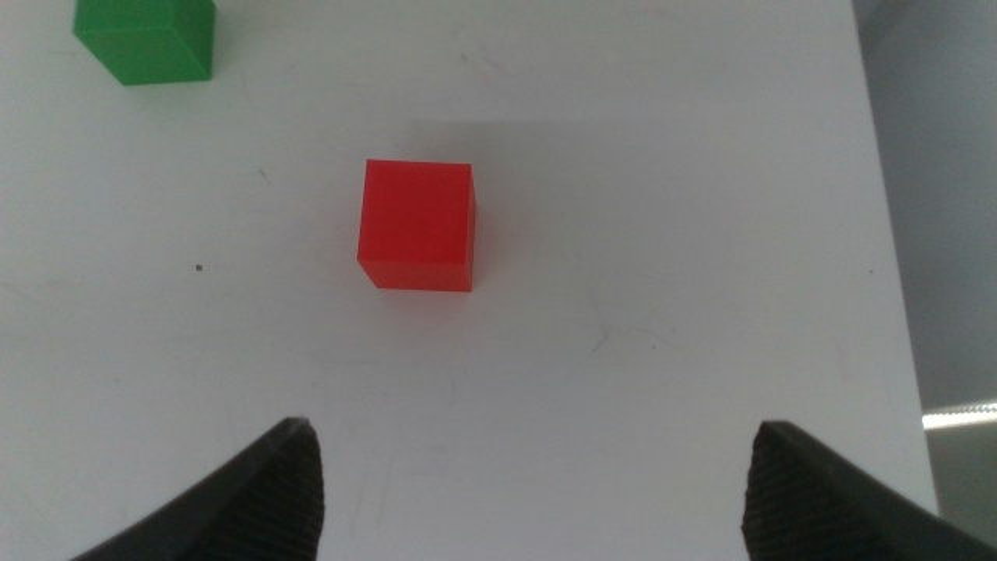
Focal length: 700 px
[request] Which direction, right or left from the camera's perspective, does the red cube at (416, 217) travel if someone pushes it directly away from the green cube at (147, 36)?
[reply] right
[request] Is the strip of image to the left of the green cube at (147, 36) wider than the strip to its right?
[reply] no
